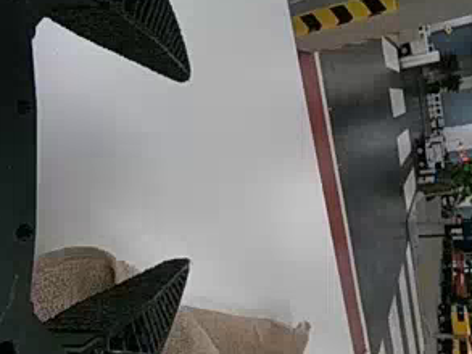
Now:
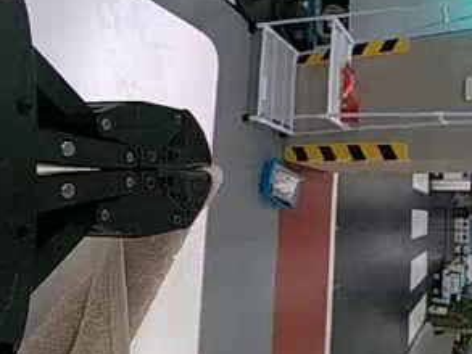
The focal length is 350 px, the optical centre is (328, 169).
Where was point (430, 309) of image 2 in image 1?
[420, 180]
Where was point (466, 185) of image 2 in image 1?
[435, 56]
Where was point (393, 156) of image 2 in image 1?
[382, 8]
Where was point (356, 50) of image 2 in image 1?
out of view
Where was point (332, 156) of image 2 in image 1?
[317, 25]
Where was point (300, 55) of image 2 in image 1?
out of view
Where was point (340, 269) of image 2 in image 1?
[340, 149]
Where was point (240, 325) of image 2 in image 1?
hidden
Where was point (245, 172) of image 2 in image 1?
hidden
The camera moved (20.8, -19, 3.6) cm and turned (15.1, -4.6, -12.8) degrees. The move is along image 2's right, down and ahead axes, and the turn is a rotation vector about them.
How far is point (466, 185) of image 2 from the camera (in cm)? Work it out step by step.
In image 1: (435, 56)
Lens distortion: small
Without the rotation = (435, 56) rotated by (-15.1, 4.6, 12.8) degrees = (474, 178)
Disparity in x = 474 − 466 = 8 px, too small to triangulate
Estimated depth ≈ 860.5 cm
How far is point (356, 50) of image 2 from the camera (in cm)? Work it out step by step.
In image 1: out of view, so can't triangulate
Estimated depth ≈ 213.9 cm
